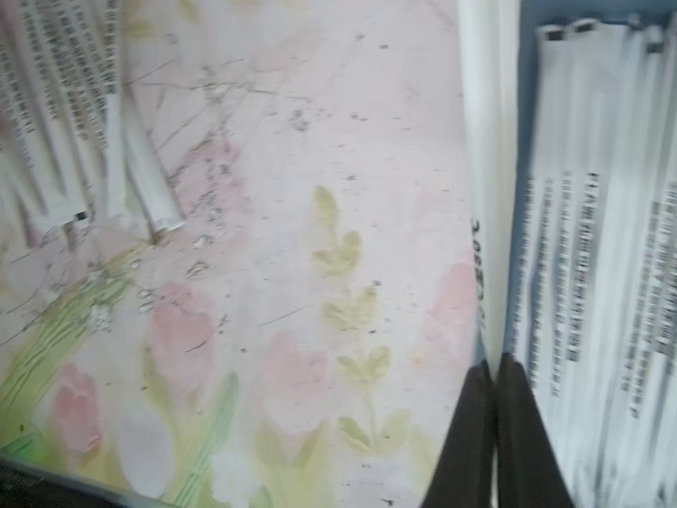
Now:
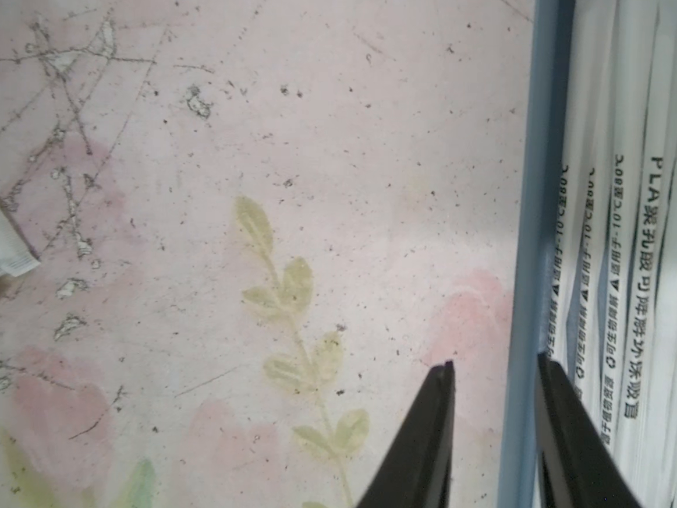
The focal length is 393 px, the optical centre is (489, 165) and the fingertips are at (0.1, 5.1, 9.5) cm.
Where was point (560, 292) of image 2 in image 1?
[526, 264]
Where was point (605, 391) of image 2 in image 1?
[555, 341]
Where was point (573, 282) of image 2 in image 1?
[534, 258]
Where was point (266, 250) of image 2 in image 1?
[332, 224]
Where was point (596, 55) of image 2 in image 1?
[554, 103]
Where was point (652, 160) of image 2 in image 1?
[590, 175]
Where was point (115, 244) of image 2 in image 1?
[235, 213]
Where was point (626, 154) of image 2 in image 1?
[572, 170]
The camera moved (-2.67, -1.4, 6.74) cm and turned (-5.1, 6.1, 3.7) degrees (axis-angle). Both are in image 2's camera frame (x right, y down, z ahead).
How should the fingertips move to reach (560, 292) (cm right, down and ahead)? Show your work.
Match in image 1: (526, 264)
Lens distortion: small
With the camera's turn undone = (526, 264) rotated by (5.1, -6.1, -3.7) degrees = (489, 226)
Shift in x = 489 - 560 = -71 px
Pixels from centre = 489 - 489 = 0 px
Depth = (focal length · move right - pixels from centre · move ahead) / shift = (393 · (-2.67) - 0 · 6.74) / (-71) = (-1049.31 - 0) / (-71) = -1049.31 / (-71) = 14.8 cm
Right of the camera ≈ 2.7 cm
Down from the camera ≈ 4.5 cm
Offset = (right, down, depth) - fingertips = (2.7, 4.5, 14.8) - (0.1, 5.1, 9.5) = (2.6, -0.6, 5.3) cm
Is that point where the fingertips would close? no
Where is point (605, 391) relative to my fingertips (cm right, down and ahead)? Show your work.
Match in image 1: (555, 341)
Lens distortion: small
With the camera's turn undone = (555, 341) rotated by (5.1, -6.1, -3.7) degrees = (521, 295)
Shift in y = 295 - 391 = -96 px
Pixels from centre = 295 - 165 = 130 px
Depth = (focal length · move down - pixels from centre · move ahead) / shift = (393 · (-1.4) - 130 · 6.74) / (-96) = (-550.2 - 876.2) / (-96) = -1426.4 / (-96) = 14.9 cm
Right of the camera ≈ 4.4 cm
Down from the camera ≈ 8.0 cm
Offset = (right, down, depth) - fingertips = (4.4, 8.0, 14.9) - (0.1, 5.1, 9.5) = (4.3, 2.9, 5.4) cm
Is that point where the fingertips would close? no
